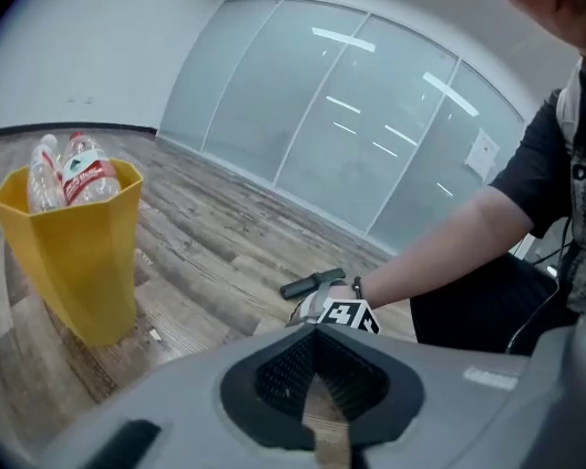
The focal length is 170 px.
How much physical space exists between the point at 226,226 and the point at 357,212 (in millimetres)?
1379

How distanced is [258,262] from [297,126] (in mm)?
1600

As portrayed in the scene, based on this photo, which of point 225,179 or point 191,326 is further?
point 225,179

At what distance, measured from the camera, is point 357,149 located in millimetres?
1543

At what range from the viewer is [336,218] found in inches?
69.97

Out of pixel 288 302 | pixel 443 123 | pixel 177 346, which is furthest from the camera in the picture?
pixel 443 123

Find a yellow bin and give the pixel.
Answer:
(72, 253)

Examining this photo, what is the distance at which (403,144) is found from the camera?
4.577 ft

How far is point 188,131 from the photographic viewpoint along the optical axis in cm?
195.1

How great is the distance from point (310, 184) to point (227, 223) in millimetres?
1181

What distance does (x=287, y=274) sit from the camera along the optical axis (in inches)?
25.45

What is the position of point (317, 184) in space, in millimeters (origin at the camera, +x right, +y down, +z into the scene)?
(252, -531, 1741)

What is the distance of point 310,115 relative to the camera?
5.143 feet

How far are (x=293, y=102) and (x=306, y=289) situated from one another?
6.257ft

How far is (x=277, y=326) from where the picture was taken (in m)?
0.414

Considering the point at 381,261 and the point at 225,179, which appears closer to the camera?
the point at 381,261

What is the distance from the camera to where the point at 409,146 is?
1384 mm

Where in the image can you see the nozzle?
(311, 286)

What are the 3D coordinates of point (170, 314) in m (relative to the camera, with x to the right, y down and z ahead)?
(-0.282, 0.174, 0.318)
